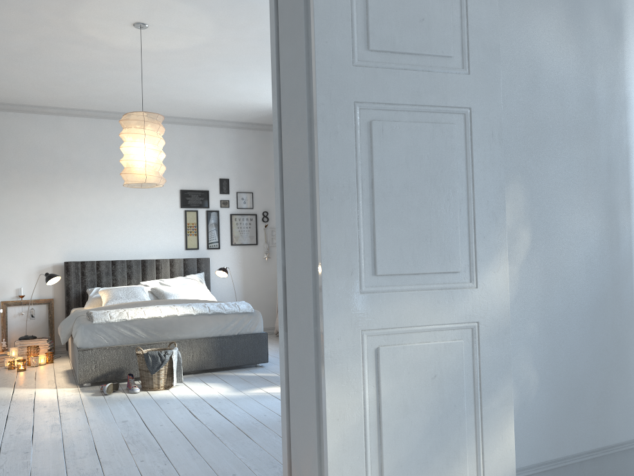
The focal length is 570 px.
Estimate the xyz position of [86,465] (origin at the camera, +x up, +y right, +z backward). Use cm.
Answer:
(-114, -115, -284)

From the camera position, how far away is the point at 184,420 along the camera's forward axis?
3.59 metres

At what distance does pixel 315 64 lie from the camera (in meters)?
1.77

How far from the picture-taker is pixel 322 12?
1786mm

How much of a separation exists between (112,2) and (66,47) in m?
1.05

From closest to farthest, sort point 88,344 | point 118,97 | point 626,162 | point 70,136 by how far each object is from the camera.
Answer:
point 626,162
point 88,344
point 118,97
point 70,136

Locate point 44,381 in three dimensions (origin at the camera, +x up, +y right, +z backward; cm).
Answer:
(-125, -237, -494)

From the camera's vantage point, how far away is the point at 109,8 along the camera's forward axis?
4083 millimetres

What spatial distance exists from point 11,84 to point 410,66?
17.0 ft

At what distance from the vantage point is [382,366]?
1.79 meters

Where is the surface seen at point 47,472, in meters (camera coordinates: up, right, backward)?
(-1.14, -1.31, -2.76)

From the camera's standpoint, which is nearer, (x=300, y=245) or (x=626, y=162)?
(x=300, y=245)

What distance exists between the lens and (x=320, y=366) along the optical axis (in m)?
1.80

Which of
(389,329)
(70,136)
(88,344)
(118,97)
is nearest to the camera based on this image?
(389,329)

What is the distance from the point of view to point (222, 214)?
24.5 feet

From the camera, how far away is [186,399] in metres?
4.14

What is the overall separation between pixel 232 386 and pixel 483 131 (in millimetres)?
3245

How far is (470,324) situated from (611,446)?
1.04m

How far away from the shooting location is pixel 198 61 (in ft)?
17.1

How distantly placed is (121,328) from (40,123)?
314 centimetres

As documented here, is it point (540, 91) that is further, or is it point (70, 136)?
point (70, 136)

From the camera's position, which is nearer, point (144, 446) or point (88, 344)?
point (144, 446)

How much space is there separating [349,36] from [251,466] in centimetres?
203
